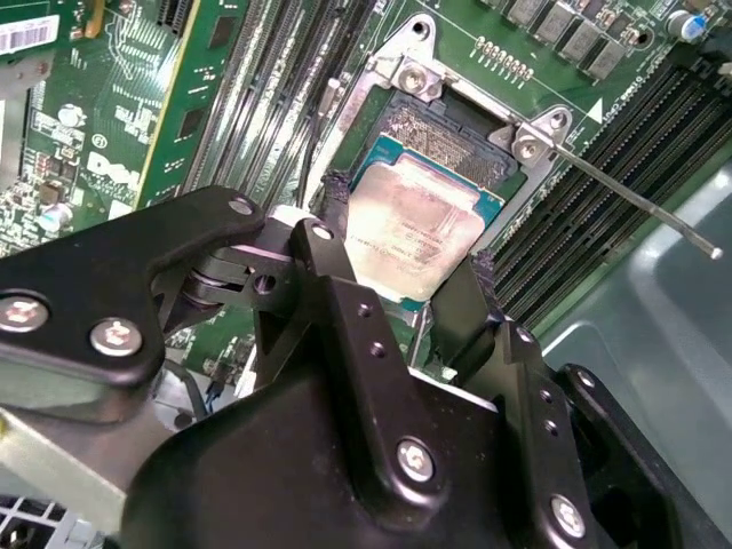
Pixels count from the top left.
**Question:** What is the direct line distance between pixel (263, 88) and the cpu at (418, 223)? [cm]
**Answer:** Around 6.8 cm.

**Question:** In this image, is pixel (561, 340) over 8.5 cm away from the camera? (yes/no)
**Answer:** Yes

**Question:** What distance separates pixel (404, 324) from the camera? [cm]
**Answer:** Somewhere near 20.7 cm.

**Question:** Work out how far the cpu at (418, 223) is from the camera's viewpoint. [cm]
**Answer:** Roughly 14.3 cm.

**Question:** How far from the camera would you say pixel (57, 397) is? [cm]
**Answer:** I'd say 5.7 cm.

**Question:** Which object lies further away from the lens, pixel (167, 400) or pixel (339, 265)?
**Answer:** It would be pixel (167, 400).

**Question:** Pixel (561, 340) from pixel (410, 120), distance? [cm]
**Answer:** 12.0 cm

**Question:** how far pixel (404, 324) from pixel (339, 265)
[cm]
**Answer:** Roughly 11.2 cm in a straight line.

